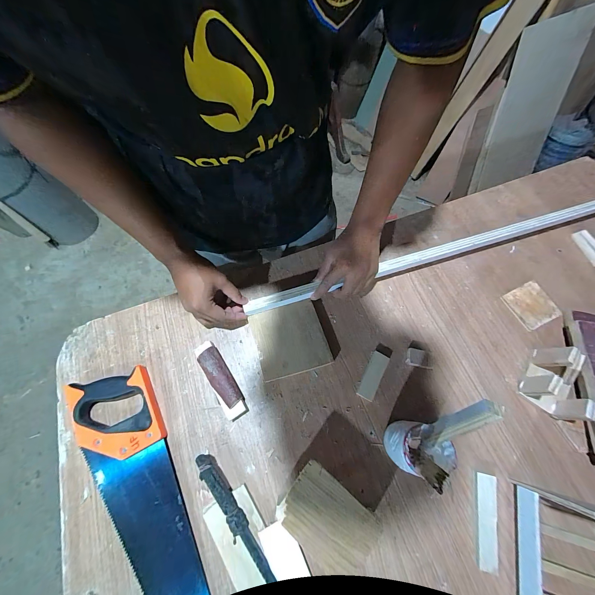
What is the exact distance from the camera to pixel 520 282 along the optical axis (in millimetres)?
498

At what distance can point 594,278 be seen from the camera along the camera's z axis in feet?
1.628

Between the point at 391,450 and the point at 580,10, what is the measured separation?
156.9 centimetres

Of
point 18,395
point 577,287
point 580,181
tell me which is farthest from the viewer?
point 18,395

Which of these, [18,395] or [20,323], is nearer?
[18,395]

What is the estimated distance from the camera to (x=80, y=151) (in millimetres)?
307

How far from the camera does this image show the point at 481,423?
0.265 metres

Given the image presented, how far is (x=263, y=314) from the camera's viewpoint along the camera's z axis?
1.506 feet

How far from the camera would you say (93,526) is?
359 mm

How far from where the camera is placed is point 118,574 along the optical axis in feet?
1.120

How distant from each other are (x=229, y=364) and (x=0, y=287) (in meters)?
1.676

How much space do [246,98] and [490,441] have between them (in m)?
0.561

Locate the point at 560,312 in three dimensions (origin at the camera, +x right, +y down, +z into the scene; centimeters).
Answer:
(47.7, 2.8, 46.9)

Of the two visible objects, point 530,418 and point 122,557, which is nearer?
point 122,557

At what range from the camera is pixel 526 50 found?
0.998 meters

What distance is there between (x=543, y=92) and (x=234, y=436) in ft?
5.604

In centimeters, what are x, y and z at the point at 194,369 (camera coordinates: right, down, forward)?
(-17.6, 12.3, 44.2)

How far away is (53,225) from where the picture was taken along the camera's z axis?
1312mm

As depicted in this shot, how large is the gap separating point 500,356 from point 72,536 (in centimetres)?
70.2

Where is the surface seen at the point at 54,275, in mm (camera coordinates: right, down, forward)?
(-1272, -113, 1356)

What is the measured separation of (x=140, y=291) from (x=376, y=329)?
1275mm

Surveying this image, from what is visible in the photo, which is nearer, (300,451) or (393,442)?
(393,442)

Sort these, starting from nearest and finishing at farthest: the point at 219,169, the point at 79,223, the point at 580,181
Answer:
the point at 219,169
the point at 580,181
the point at 79,223
